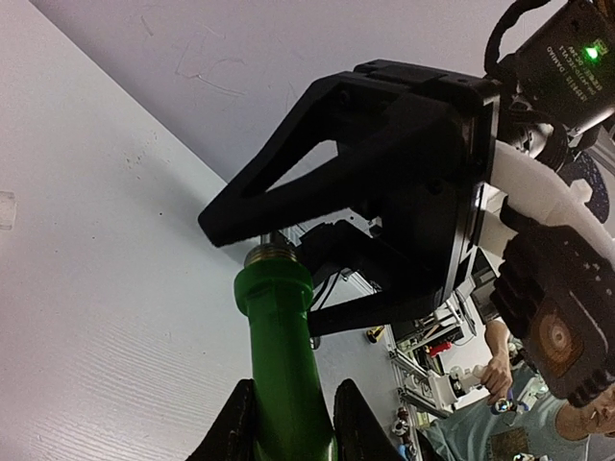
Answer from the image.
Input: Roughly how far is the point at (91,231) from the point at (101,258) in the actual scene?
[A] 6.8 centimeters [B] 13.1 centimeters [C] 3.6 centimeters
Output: [C] 3.6 centimeters
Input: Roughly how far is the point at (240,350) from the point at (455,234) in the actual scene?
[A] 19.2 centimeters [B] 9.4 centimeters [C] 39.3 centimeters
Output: [C] 39.3 centimeters
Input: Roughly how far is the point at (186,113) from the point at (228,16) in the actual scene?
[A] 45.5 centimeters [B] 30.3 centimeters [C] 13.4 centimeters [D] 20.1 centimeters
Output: [D] 20.1 centimeters
